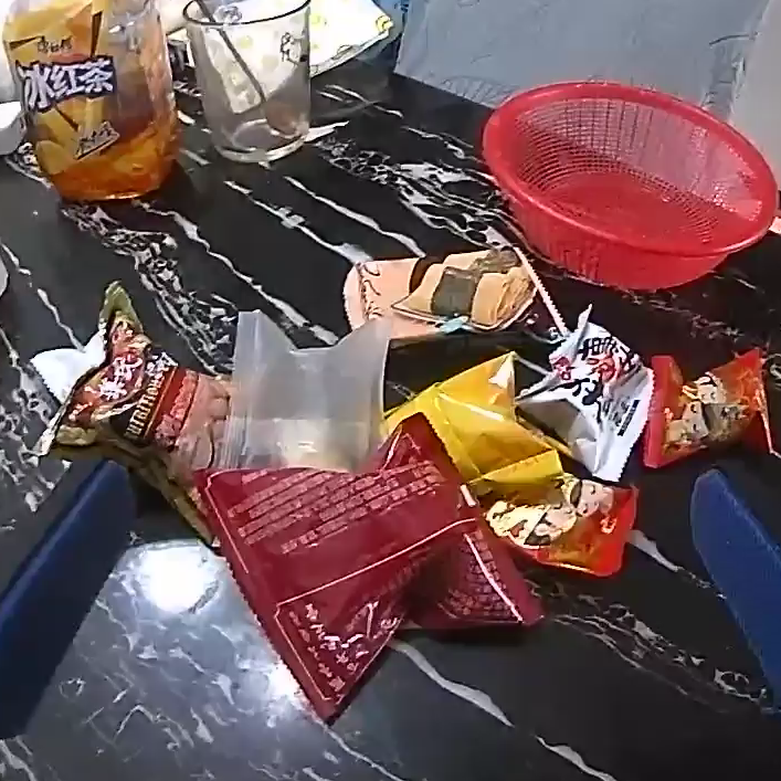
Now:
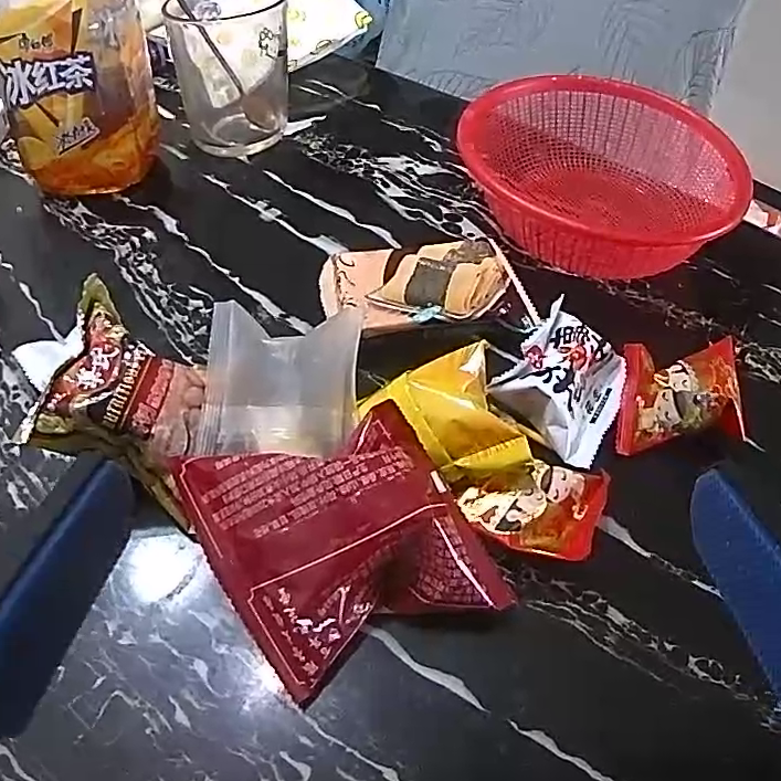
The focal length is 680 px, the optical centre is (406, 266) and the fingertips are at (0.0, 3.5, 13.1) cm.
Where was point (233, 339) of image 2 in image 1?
[259, 350]
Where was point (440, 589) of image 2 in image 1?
[469, 604]
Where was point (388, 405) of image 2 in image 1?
[417, 418]
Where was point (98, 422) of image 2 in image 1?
[121, 434]
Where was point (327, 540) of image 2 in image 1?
[356, 556]
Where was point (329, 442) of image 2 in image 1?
[356, 455]
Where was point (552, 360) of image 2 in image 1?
[581, 372]
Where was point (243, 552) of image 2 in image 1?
[270, 567]
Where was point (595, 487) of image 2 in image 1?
[624, 501]
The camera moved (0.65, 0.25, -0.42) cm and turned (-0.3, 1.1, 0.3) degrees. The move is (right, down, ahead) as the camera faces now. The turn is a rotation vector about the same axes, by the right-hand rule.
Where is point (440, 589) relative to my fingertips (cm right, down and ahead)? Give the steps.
Match in image 1: (469, 604)
Lens distortion: too large to triangulate
Depth ≈ 22.4 cm
Right of the camera ≈ 1.2 cm
Down from the camera ≈ 11.6 cm
Offset = (right, down, depth) − fingertips = (1.2, 11.6, 22.4) − (0.0, 3.5, 13.1) = (1.2, 8.1, 9.3) cm
Between the fingers? no
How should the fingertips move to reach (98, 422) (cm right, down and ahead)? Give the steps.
Match in image 1: (121, 434)
Lens distortion: too large to triangulate
Depth ≈ 24.1 cm
Right of the camera ≈ -12.0 cm
Down from the camera ≈ 6.1 cm
Offset = (right, down, depth) − fingertips = (-12.0, 6.1, 24.1) − (0.0, 3.5, 13.1) = (-12.0, 2.6, 11.0) cm
Between the fingers? no
